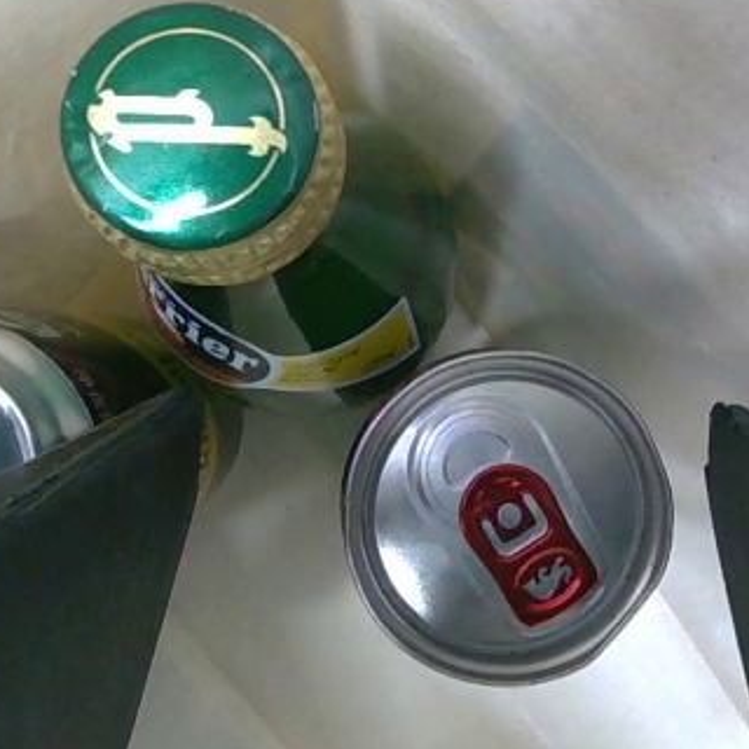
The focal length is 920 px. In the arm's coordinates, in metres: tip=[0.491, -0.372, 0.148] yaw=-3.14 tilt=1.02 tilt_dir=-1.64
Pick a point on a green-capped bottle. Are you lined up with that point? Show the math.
Green-capped bottle: at (286, 228)
Where the gripper would land if it went straight down: (451, 419)
Gap right in the picture: about -0.021 m
Gap up in the picture: about 0.018 m
Picture right, in the arm's axes = (cos(yaw), sin(yaw)) = (cos(-3.14), sin(-3.14)) = (-1.000, -0.002)
Picture up, in the arm's axes = (-sin(yaw), cos(yaw)) = (0.002, -1.000)
Move = gap right * picture right + gap up * picture up = -0.021 * (-1.000, -0.002) + 0.018 * (0.002, -1.000) = (0.021, -0.018) m
Target = tip + move = (0.491, -0.372) + (0.021, -0.018) = (0.512, -0.390) m
Length of the move = sqrt(0.021^2 + (-0.018)^2) = 0.028 m
Lined up (within 0.02 m)? 0.028 >= 0.02, so no
